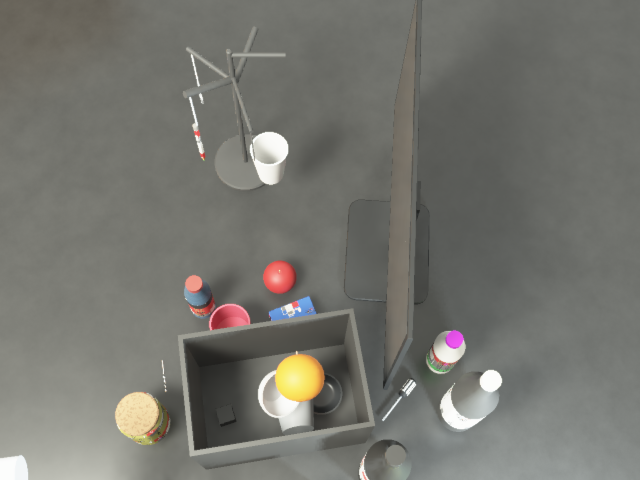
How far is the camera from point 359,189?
166.4cm

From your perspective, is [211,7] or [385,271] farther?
[211,7]

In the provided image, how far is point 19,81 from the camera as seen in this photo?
5.736 feet

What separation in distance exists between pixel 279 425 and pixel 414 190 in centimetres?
56.7

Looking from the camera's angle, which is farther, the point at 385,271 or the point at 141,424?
the point at 385,271

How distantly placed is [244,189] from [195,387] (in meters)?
0.450

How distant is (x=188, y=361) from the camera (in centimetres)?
134.9

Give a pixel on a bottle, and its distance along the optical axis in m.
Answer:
[385, 462], 1.199 m

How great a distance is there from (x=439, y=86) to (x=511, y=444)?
2.594 feet

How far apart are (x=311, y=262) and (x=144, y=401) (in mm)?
439

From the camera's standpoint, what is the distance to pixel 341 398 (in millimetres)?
1479

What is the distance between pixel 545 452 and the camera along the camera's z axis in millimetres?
1470

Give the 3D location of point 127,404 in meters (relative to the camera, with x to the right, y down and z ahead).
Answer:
(-0.337, 0.288, 1.372)

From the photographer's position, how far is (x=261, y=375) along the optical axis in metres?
1.511

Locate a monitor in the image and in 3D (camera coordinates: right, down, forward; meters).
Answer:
(375, 223), at (0.115, -0.034, 1.625)

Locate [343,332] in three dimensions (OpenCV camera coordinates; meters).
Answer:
(0.044, 0.171, 1.449)

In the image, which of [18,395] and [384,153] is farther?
[384,153]

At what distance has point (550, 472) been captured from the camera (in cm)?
145.7

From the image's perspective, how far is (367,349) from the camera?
1537mm
